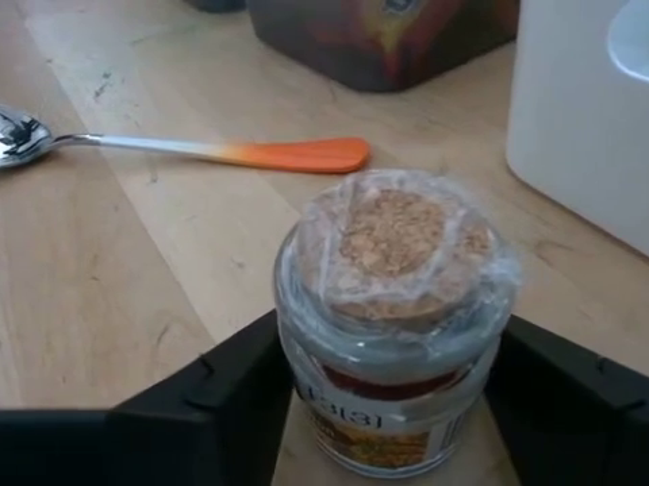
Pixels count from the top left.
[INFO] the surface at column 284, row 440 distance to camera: 10 cm
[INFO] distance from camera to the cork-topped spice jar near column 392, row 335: 6 cm
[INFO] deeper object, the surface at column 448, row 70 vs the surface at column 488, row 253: the surface at column 448, row 70
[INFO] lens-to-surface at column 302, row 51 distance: 23 cm
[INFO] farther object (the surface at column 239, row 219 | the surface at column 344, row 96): the surface at column 344, row 96
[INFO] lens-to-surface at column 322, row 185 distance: 16 cm
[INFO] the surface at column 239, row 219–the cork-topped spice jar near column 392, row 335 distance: 11 cm
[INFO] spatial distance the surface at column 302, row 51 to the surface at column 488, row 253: 20 cm
